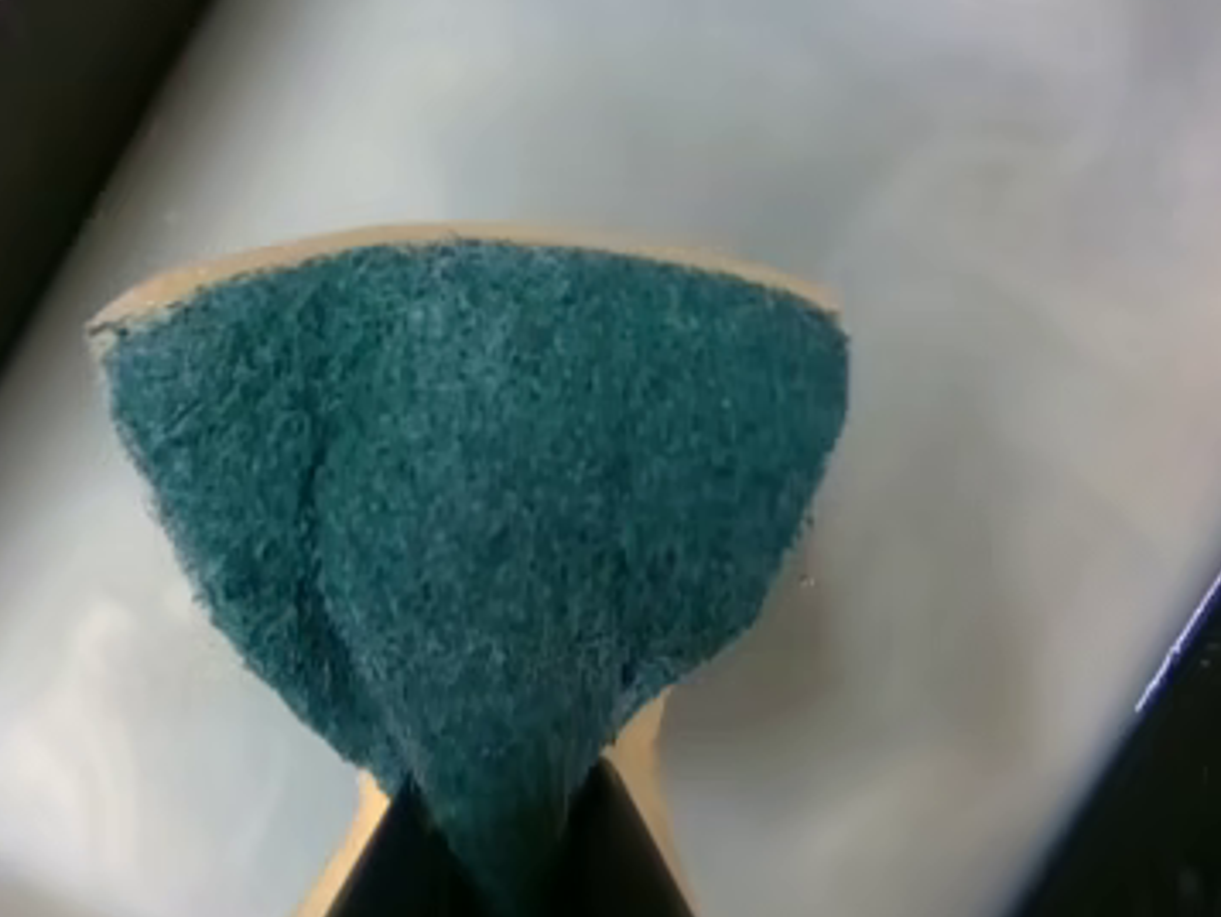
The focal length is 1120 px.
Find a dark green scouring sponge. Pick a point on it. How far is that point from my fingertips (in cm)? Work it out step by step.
Where the fingertips would meet: at (506, 820), depth ≈ 9.5 cm
Dark green scouring sponge: at (483, 436), depth ≈ 7.9 cm
Forward = object depth - fingertip depth = 7.9 - 9.5 = -1.6 cm
Right of the fingertips ≈ -0.1 cm
Down from the fingertips ≈ -3.3 cm
Distance = √(forward² + right² + down²) = √((-1.6)² + (-0.1)² + (-3.3)²) = 3.7 cm
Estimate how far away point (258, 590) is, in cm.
8.2
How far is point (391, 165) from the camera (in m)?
0.156
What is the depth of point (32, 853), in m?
0.161
